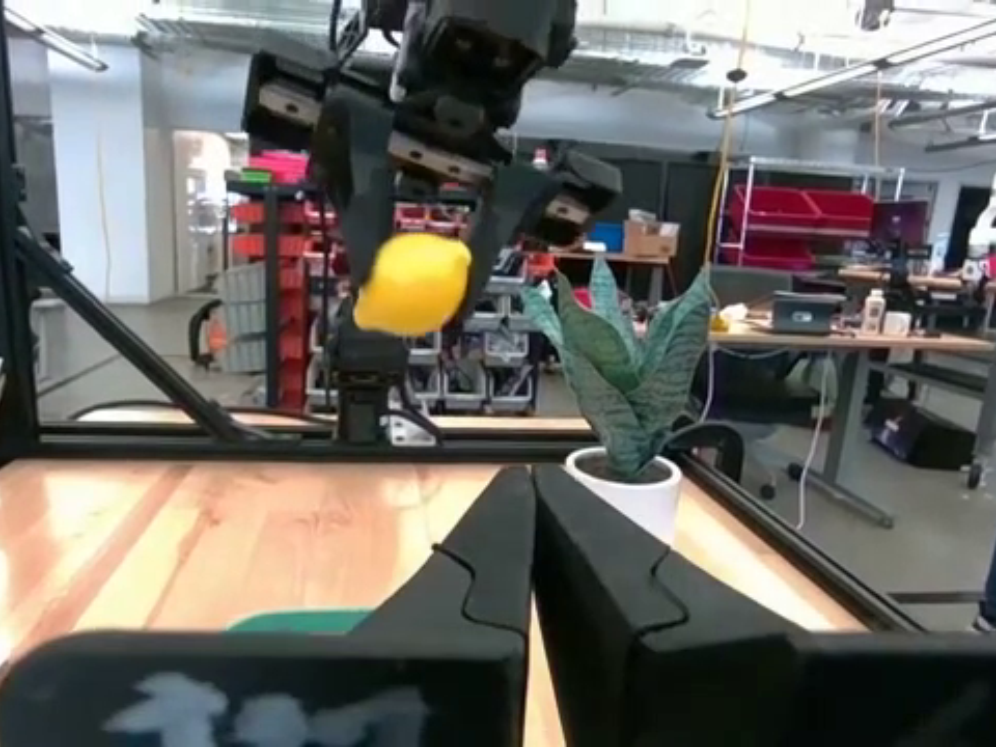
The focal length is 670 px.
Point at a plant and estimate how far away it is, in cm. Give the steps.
Pixel: (627, 372)
Edges: (571, 389), (708, 324)
Apparent size = √((708 - 571)² + (389 - 324)²) = 152 px
Real size ≈ 11.0 cm
Distance from the camera = focal length × real size / apparent size = 670 × 11.0 / 152 = 48.5 cm
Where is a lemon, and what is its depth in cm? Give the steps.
Pixel: (413, 289)
Edges: (404, 334), (420, 235)
Apparent size = √((420 - 404)² + (334 - 235)²) = 100 px
Real size ≈ 4.3 cm
Distance from the camera = focal length × real size / apparent size = 670 × 4.3 / 100 = 28.8 cm
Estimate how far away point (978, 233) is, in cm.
311.4
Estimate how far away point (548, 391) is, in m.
2.930
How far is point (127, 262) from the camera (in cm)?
517.9
